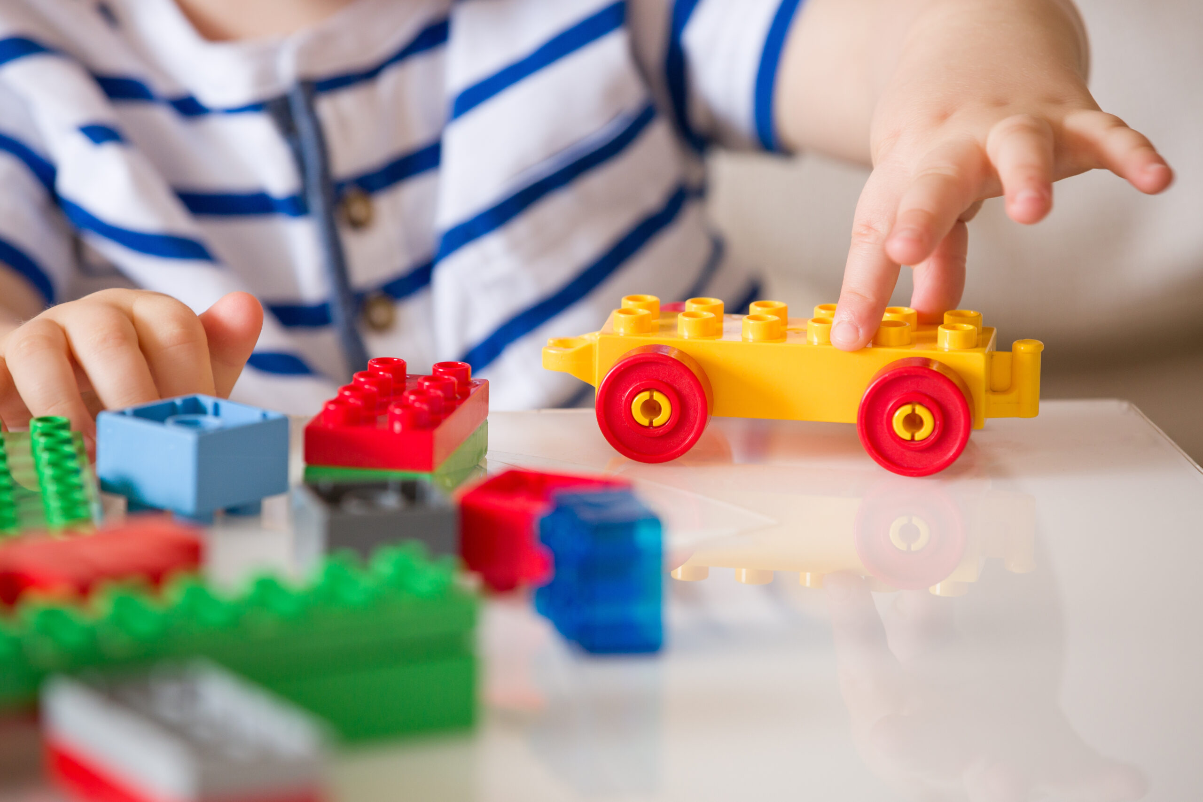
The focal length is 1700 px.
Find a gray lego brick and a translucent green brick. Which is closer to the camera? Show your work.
Gray lego brick: at (373, 516), depth ≈ 32.8 cm
Translucent green brick: at (441, 476), depth ≈ 40.1 cm
Depths: 32.8 < 40.1
Closer: gray lego brick
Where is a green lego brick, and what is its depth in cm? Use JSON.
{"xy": [391, 697], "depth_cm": 29.2}
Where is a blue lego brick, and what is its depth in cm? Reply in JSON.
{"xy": [192, 454], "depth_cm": 37.1}
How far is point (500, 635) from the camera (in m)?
0.34
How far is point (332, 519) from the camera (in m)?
0.33
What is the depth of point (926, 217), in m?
0.43
